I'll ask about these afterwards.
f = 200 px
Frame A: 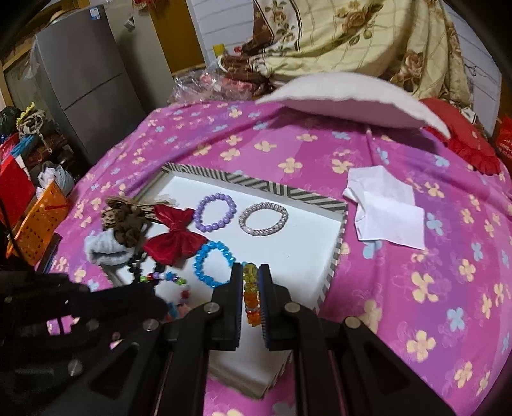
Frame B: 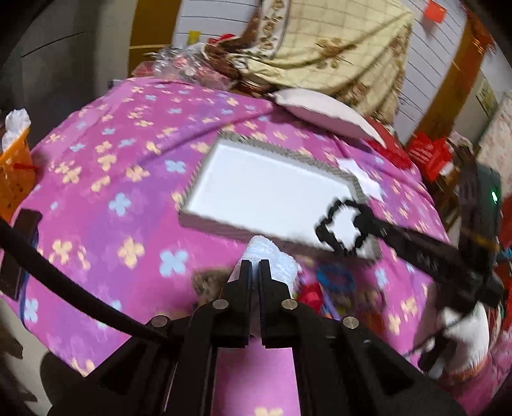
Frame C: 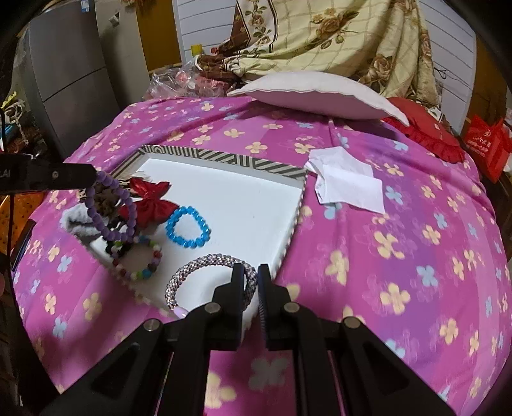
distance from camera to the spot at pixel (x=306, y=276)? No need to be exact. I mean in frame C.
196 mm.
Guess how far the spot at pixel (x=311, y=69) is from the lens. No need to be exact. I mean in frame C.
552 mm.
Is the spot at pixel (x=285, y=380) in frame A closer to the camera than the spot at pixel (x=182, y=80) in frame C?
Yes.
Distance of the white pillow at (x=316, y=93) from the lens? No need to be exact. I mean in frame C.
340 mm.
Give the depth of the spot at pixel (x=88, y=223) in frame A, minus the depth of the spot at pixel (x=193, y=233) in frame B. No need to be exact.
93 mm.
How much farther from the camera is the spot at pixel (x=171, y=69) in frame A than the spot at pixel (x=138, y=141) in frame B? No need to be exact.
696 mm.
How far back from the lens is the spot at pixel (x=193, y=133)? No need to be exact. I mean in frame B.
381 mm.
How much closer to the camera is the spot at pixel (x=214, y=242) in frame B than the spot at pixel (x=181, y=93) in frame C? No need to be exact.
470 mm.
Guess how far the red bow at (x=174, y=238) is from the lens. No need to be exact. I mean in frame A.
249 mm.
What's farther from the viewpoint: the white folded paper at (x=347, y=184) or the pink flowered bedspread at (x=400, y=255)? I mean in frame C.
The white folded paper.
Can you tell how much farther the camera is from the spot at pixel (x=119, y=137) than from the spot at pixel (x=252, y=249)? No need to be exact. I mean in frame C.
281 mm.
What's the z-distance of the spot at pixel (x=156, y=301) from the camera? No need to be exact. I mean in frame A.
101 mm.
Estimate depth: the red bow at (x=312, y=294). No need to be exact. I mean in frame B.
217 mm.
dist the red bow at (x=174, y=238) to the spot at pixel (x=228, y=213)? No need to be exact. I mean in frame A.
83 mm.
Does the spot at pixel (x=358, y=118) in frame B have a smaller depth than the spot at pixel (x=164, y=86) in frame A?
Yes.
